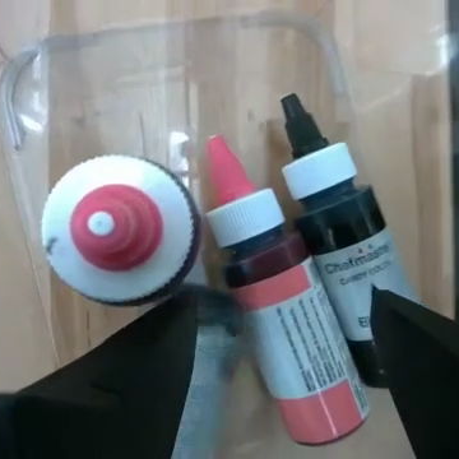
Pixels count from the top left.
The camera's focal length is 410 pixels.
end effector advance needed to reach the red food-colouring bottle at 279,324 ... 2.3 cm
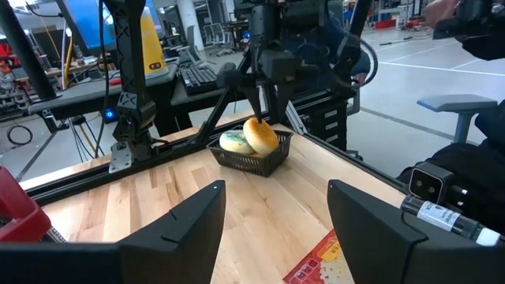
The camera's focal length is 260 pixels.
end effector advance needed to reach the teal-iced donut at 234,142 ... 37.3 cm
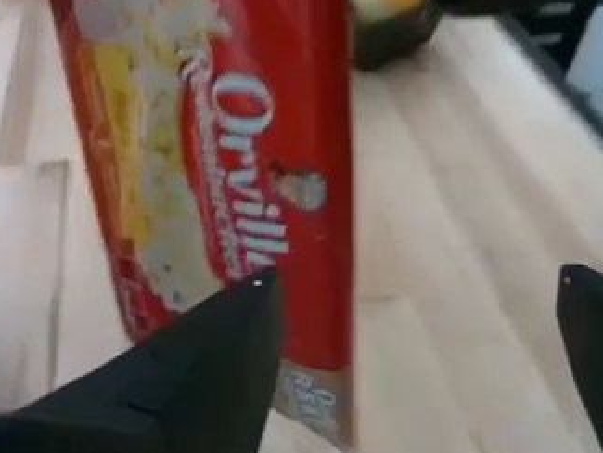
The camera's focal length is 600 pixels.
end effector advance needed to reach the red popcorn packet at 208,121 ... 5.8 cm
